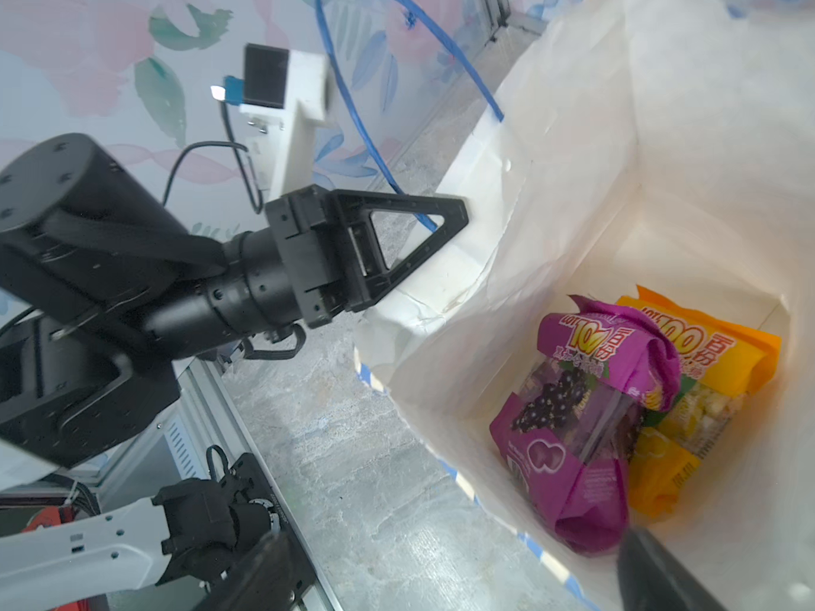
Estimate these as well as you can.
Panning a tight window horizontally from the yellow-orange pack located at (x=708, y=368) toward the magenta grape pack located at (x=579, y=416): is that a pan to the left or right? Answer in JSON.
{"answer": "left"}
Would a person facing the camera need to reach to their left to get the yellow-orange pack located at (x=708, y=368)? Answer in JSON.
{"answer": "yes"}
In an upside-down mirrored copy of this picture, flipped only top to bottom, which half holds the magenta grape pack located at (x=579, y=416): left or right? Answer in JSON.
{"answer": "right"}
